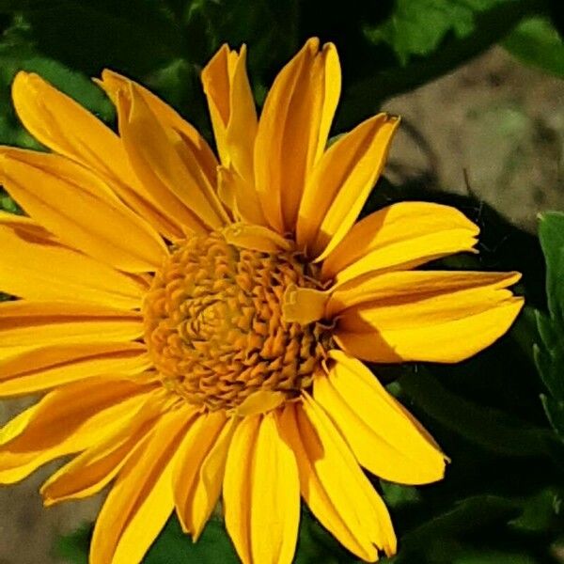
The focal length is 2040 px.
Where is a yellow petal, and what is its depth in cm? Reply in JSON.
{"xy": [294, 131], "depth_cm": 20.2}
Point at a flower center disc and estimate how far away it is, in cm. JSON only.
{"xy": [228, 322], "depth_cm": 21.1}
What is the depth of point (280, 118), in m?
0.20
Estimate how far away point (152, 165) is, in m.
0.20
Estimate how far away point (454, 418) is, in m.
0.23
